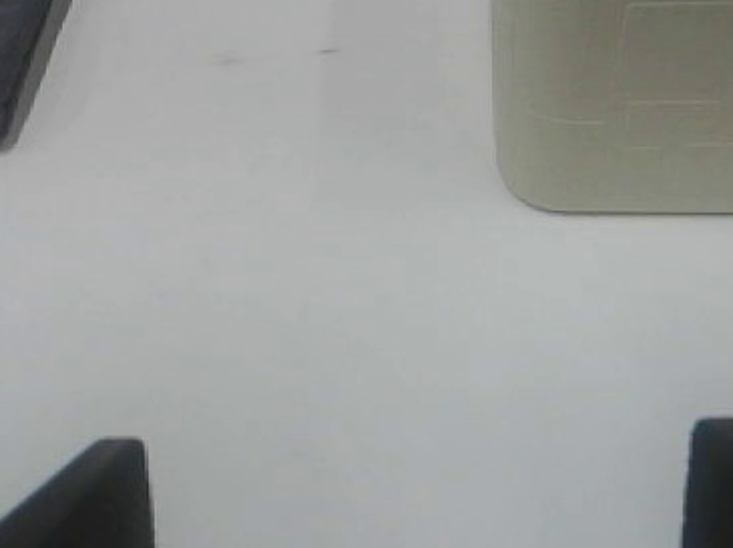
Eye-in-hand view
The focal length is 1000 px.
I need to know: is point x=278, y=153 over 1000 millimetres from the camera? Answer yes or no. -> no
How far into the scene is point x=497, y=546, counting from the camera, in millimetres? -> 366 millimetres
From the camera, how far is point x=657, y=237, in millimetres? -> 449 millimetres
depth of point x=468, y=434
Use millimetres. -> 395 millimetres
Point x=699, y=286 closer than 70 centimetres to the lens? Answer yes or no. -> yes
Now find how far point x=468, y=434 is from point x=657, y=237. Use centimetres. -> 13.2 centimetres
